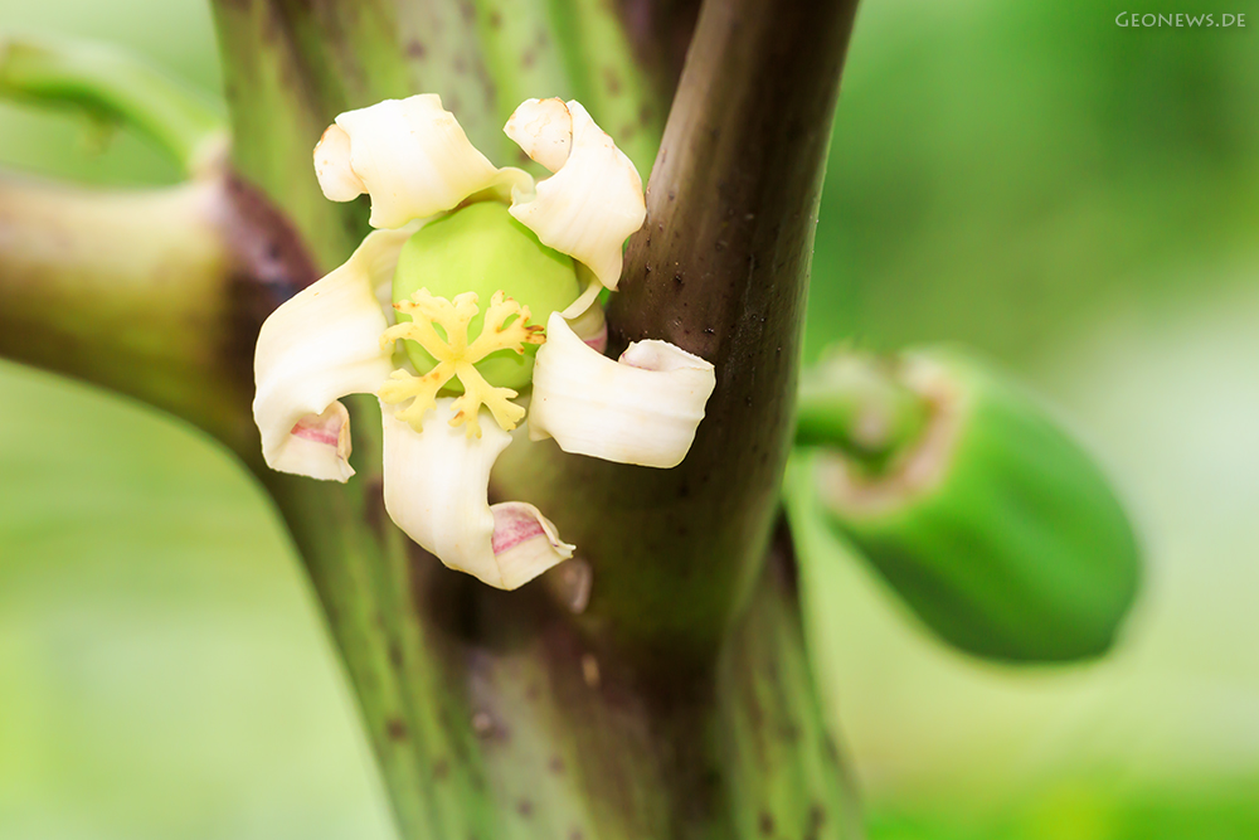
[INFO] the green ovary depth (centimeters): 17
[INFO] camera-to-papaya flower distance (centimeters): 17
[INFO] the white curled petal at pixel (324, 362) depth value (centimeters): 17
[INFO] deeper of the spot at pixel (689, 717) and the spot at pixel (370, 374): spot at pixel (689, 717)
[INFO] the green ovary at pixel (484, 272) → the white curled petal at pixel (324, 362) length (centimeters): 2
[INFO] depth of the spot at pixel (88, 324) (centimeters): 22
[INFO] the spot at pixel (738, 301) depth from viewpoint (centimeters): 16
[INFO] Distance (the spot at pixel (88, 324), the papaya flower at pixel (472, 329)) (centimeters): 8
